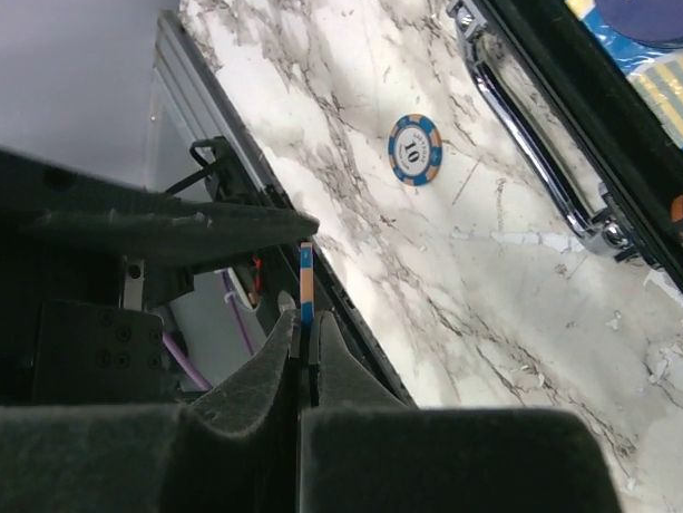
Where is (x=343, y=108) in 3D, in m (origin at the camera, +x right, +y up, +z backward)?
(0.001, 0.097, -0.320)

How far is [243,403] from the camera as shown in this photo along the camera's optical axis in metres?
0.077

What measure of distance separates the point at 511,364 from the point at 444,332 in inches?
1.82

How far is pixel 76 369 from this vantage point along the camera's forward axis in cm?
16.5

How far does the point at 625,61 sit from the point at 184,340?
2.181 feet

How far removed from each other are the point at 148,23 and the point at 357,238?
0.408 metres

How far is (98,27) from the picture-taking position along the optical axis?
526 millimetres

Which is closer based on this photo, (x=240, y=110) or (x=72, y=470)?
(x=72, y=470)

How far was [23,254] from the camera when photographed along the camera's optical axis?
155 mm

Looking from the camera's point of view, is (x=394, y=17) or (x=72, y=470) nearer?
(x=72, y=470)

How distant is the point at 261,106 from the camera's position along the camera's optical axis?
0.408 metres

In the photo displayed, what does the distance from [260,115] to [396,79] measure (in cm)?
17.0

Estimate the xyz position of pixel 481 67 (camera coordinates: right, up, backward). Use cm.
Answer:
(6.3, 8.5, -21.8)

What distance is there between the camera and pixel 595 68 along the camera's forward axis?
0.537ft

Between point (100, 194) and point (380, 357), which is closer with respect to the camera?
point (100, 194)

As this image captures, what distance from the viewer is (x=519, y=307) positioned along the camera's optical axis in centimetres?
24.0

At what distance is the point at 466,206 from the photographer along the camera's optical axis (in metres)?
0.254

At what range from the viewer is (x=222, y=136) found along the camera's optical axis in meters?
0.470

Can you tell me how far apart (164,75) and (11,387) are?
0.505m

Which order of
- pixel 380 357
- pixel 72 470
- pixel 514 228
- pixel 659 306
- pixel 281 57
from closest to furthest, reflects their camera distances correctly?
pixel 72 470 < pixel 659 306 < pixel 514 228 < pixel 380 357 < pixel 281 57

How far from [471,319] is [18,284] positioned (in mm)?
211

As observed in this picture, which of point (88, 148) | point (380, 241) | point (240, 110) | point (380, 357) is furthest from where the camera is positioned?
point (88, 148)

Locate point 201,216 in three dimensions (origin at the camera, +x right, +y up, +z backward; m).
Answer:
(-0.044, 0.012, -0.152)
